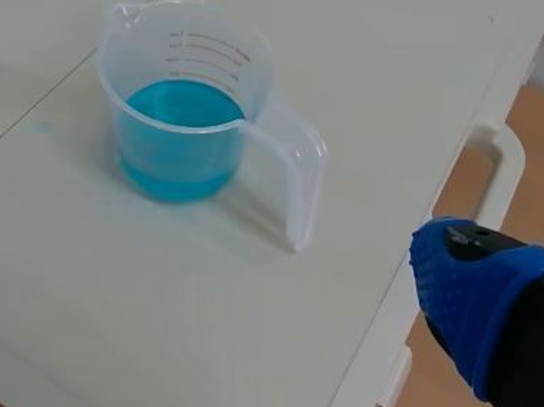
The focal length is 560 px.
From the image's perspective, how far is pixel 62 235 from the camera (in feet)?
1.027

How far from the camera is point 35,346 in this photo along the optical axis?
279mm

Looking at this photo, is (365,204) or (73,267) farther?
(365,204)

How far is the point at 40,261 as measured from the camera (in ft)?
0.995

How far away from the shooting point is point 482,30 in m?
0.457

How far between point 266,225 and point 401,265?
0.083m

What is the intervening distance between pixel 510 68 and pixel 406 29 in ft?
0.272

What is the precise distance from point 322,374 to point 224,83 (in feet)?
0.578

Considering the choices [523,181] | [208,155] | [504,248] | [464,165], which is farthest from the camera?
[523,181]

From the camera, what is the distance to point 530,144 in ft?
2.396

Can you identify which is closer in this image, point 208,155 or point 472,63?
point 208,155

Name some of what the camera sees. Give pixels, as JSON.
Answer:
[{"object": "blue beaker", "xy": [185, 96]}]

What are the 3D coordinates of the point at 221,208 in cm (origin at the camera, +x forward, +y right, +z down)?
(33.8, -3.1, 0.3)

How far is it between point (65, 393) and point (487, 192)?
295mm

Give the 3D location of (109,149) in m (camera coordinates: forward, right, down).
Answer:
(0.348, -0.102, -0.034)

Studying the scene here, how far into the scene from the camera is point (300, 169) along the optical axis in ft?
0.944

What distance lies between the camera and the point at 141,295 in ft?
0.992

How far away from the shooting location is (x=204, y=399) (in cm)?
27.9
